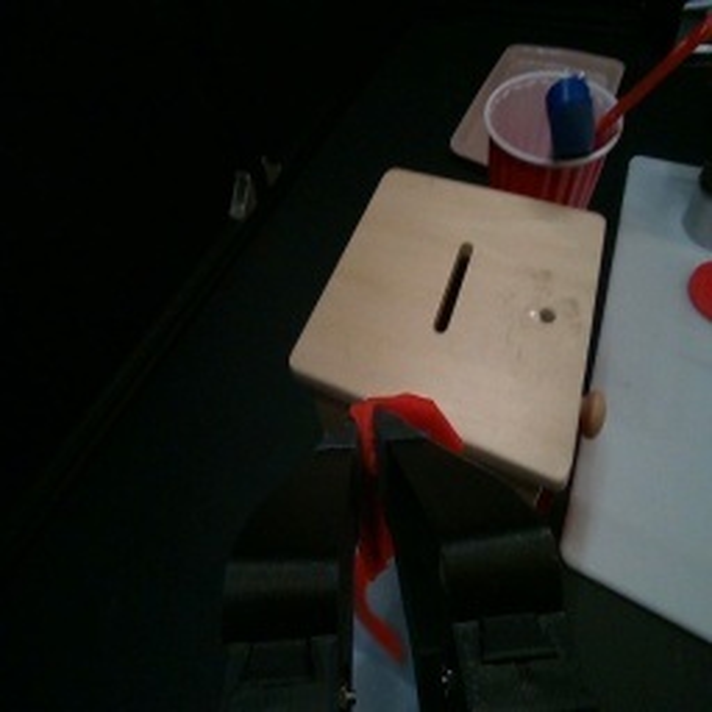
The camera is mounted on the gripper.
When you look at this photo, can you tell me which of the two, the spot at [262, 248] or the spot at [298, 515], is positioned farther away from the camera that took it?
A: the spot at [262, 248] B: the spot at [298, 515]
A
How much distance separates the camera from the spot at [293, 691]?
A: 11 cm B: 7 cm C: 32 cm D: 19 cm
B
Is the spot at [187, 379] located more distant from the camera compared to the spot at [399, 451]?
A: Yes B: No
A
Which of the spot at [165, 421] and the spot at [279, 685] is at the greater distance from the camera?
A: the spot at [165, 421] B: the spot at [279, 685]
A
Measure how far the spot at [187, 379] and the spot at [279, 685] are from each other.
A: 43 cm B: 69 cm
A
